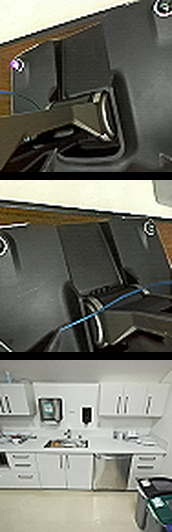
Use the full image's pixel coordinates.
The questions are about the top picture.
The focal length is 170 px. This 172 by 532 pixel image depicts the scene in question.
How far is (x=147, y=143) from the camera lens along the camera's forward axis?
396mm

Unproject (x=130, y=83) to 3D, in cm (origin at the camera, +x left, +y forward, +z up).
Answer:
(-11.8, 43.6, 0.7)

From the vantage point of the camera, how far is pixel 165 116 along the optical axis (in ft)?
1.277

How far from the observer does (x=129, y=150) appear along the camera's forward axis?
0.410m

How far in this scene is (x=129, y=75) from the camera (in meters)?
0.441

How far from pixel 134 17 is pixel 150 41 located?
0.279ft

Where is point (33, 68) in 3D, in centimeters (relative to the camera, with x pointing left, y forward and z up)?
(19.5, 62.1, 6.5)

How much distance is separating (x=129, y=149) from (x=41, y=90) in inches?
13.78

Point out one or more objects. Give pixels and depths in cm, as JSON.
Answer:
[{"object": "jointed dark bar", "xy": [2, 132], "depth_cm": 17.8}]

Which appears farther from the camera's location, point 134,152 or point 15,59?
point 15,59

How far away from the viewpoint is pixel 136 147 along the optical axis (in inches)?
15.91

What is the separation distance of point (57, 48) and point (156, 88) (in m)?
0.367

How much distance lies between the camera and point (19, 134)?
7.78 inches

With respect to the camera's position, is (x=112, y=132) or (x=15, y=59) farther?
(x=15, y=59)

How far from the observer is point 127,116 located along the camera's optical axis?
42.5cm

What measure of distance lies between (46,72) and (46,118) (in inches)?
14.52

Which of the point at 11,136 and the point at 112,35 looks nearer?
the point at 11,136

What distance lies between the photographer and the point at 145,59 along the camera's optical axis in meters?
0.432
